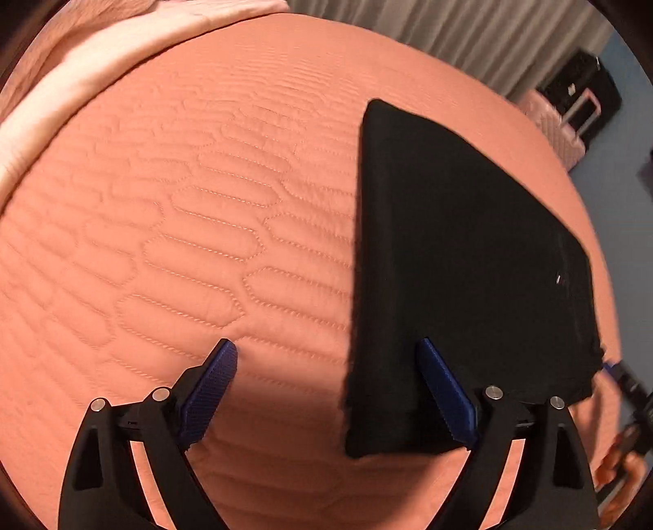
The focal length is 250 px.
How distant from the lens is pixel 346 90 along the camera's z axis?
0.21 meters

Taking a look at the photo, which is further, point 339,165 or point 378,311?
point 339,165

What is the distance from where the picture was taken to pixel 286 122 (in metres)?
0.15

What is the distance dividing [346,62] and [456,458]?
16.74 inches

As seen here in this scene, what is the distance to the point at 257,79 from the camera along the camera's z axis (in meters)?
0.18

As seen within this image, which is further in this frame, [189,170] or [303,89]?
[303,89]

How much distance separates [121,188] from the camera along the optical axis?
0.10 m

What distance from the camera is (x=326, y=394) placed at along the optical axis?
0.283ft

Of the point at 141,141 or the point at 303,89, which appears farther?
the point at 303,89

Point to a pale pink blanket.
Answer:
[82,82]

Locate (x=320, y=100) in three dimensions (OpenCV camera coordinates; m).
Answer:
(-0.007, -0.151, 0.182)

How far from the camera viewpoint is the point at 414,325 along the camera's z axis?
106mm

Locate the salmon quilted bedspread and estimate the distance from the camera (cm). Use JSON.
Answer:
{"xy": [204, 245], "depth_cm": 9.8}

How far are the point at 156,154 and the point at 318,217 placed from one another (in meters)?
0.11

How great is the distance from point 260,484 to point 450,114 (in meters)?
0.40

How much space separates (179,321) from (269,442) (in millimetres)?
54

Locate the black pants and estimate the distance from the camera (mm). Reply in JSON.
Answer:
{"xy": [457, 253], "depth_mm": 133}

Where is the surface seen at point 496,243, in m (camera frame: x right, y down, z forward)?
(0.115, -0.022, 0.147)

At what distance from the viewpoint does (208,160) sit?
0.392ft

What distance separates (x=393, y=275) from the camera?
113mm
